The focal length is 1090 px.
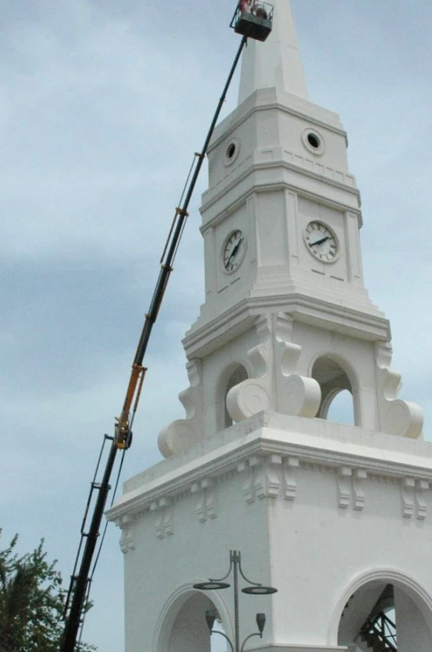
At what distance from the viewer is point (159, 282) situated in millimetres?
40275

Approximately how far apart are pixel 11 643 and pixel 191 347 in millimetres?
17126

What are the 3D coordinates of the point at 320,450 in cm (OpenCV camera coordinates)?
(228, 269, 2359)

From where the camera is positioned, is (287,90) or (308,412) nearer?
(308,412)

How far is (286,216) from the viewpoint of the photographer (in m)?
28.3

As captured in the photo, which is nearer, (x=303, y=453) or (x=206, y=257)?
(x=303, y=453)

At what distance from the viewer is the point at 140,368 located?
40.8m

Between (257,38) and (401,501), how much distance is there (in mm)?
14071

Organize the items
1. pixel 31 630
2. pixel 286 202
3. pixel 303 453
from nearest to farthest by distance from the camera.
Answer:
pixel 303 453 < pixel 286 202 < pixel 31 630

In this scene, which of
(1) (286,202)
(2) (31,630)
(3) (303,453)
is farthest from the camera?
(2) (31,630)

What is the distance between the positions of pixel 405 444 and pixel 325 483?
116 inches

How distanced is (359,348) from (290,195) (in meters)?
4.32

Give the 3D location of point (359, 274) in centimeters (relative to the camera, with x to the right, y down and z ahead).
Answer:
(380, -135, 2923)

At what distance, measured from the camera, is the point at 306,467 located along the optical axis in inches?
932

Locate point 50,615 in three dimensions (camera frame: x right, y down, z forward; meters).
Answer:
(-6.79, 11.81, 43.78)

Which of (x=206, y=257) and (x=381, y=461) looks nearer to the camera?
(x=381, y=461)

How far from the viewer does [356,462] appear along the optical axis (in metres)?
24.2

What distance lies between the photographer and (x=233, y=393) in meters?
25.4

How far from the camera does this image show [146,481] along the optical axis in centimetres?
2795

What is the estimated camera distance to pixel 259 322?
2701cm

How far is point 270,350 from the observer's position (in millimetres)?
26600

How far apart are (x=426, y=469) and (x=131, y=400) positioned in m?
17.9

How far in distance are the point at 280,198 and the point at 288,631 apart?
11.6 meters
